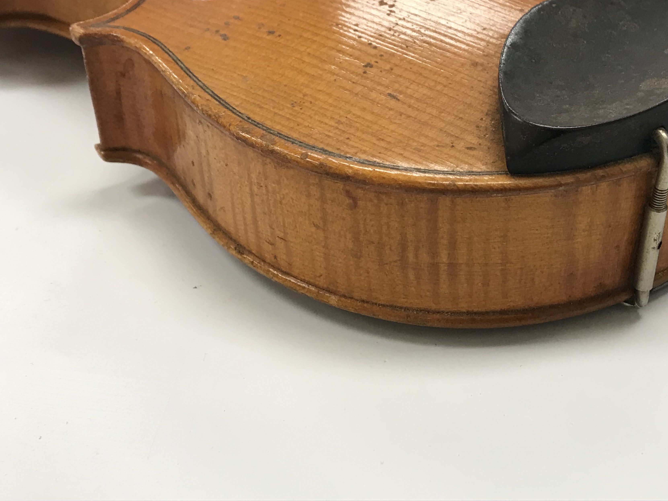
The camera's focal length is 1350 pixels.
Prompt: Estimate how far from the lens the chinrest clamp screw @ 654,219 is.
Response: 31 cm

Prompt: Measure the chinrest clamp screw @ 654,219 for me, longest side.
Response: 4 cm

